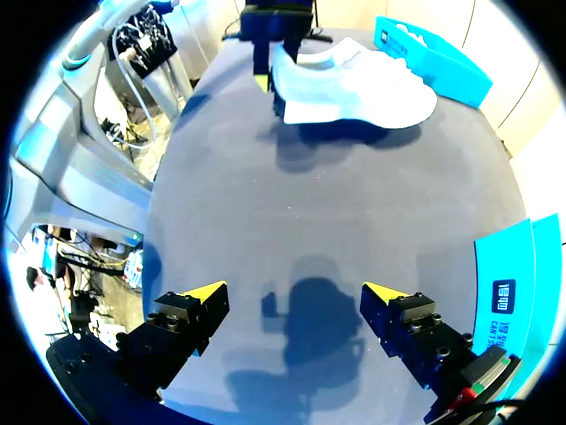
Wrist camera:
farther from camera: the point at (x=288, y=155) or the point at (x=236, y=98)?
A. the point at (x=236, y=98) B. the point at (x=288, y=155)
A.
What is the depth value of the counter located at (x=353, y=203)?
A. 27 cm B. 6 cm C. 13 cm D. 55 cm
A.
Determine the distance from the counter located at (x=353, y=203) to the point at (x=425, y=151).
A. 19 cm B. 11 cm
A.
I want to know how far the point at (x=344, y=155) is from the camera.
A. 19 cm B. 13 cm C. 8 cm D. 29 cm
D.
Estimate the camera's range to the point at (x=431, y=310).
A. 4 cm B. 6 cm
B.
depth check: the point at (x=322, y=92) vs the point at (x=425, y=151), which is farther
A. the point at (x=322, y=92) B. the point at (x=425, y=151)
B.
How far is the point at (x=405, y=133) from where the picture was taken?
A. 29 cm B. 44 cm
A.
